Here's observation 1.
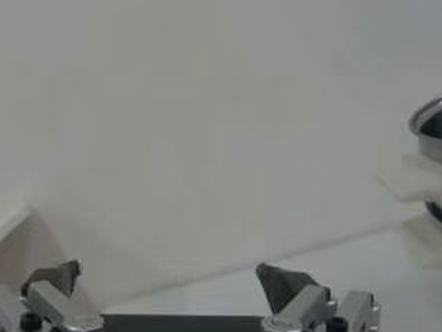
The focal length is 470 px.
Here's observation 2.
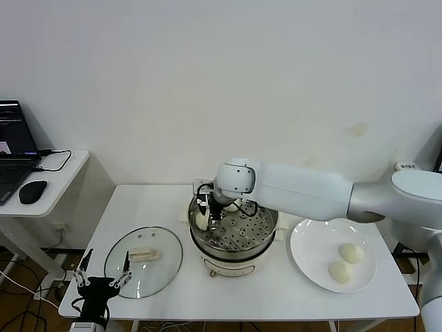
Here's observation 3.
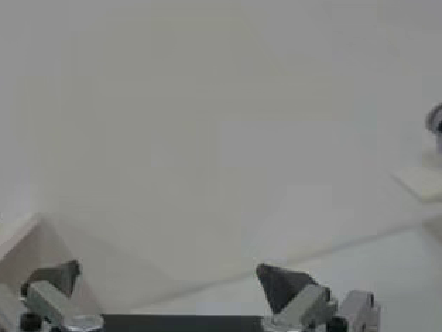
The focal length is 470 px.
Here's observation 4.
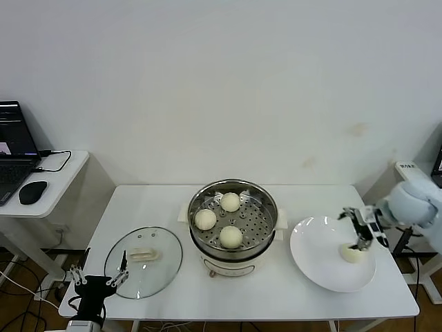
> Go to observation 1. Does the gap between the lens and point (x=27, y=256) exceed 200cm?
no
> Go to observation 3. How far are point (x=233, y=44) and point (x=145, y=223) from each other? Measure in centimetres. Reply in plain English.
Roughly 31cm in a straight line.
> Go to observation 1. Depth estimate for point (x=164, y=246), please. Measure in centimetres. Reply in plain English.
Around 75cm.
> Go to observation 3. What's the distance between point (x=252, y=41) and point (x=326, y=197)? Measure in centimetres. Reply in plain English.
Around 26cm.
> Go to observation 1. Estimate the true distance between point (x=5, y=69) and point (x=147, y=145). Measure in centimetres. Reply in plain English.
About 25cm.
